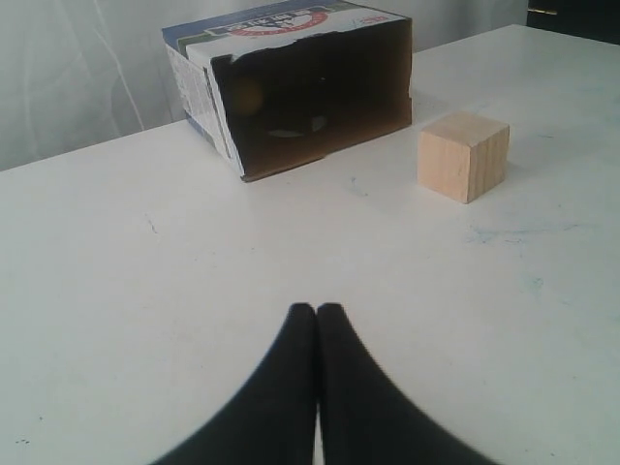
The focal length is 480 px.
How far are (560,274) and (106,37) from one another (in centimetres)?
65.5

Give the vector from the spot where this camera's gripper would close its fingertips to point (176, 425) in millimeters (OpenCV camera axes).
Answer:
(-79, 95, 164)

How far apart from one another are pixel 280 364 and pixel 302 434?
2.1cm

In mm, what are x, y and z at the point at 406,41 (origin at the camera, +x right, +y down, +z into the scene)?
(112, -194, 548)

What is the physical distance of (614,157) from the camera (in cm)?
49.2

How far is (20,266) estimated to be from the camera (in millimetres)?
440

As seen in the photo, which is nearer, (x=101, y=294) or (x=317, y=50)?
(x=101, y=294)

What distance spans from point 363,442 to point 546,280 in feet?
1.098

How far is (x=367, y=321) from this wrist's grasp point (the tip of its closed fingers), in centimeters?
22.5

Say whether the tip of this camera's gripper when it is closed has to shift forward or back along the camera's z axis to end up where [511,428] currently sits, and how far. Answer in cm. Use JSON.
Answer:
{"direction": "forward", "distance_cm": 14.1}

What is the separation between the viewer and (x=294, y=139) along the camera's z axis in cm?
54.3

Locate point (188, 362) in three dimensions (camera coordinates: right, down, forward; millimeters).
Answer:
(-81, 102, 323)

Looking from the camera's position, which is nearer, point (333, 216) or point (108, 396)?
point (108, 396)

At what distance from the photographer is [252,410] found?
72 mm

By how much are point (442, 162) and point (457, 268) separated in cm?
11.8

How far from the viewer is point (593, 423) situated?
0.258 m

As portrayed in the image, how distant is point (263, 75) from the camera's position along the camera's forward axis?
19.23 inches

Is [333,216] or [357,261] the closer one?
[357,261]

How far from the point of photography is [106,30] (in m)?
0.688

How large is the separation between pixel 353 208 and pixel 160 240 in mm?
186

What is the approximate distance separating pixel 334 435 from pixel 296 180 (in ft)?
1.511

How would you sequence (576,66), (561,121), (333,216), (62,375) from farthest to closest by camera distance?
(576,66) > (561,121) > (333,216) > (62,375)

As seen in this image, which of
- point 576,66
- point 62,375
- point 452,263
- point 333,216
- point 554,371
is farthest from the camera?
point 576,66

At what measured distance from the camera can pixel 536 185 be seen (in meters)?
0.461

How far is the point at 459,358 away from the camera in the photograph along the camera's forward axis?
0.990 feet

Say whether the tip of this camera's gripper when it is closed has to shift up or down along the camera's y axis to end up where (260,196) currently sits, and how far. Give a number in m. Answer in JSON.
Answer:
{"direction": "up", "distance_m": 0.048}

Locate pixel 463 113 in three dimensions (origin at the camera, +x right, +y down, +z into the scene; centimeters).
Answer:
(15.4, -9.7, 47.7)
